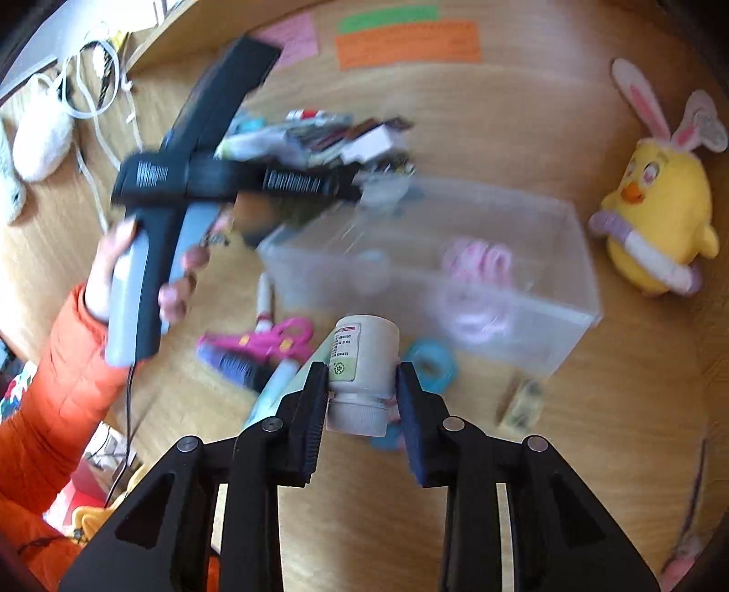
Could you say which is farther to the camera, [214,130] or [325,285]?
[325,285]

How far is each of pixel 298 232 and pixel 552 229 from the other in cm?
25.9

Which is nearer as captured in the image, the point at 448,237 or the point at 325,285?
the point at 325,285

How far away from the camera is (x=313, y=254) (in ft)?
0.658

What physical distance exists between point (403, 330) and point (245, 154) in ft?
1.100

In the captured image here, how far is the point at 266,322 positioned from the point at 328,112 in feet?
1.166

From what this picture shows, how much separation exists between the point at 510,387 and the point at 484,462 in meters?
0.146

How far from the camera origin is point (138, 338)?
0.439 ft

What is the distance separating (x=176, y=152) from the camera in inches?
3.86

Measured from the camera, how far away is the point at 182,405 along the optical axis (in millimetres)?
209

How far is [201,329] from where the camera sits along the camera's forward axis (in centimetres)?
27.8

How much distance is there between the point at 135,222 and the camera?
0.104 metres

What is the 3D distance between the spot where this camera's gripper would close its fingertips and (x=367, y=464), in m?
0.076

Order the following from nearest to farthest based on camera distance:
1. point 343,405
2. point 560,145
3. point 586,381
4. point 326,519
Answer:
point 343,405 → point 326,519 → point 586,381 → point 560,145

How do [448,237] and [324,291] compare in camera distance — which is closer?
[324,291]

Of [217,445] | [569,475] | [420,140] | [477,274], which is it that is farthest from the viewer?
[420,140]

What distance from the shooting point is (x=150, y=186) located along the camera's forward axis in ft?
0.309

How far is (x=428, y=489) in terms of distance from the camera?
14.2 cm

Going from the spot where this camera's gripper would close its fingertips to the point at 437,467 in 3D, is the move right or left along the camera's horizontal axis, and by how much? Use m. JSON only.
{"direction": "right", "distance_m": 0.020}

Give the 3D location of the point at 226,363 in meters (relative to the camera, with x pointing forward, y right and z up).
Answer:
(0.206, -0.107, -0.050)

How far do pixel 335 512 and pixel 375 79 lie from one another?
0.487 meters

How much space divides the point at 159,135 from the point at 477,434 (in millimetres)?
561

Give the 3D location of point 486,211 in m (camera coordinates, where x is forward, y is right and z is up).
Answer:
(0.264, 0.133, 0.095)

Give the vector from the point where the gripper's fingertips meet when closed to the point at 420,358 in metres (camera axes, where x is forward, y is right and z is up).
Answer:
(0.057, 0.041, -0.002)

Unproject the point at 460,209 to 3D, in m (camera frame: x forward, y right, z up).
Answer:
(0.278, 0.109, 0.100)

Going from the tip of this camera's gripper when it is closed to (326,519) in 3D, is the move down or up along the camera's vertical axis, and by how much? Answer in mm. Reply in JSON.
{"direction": "down", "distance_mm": 99}

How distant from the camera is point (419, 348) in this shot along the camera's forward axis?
191mm
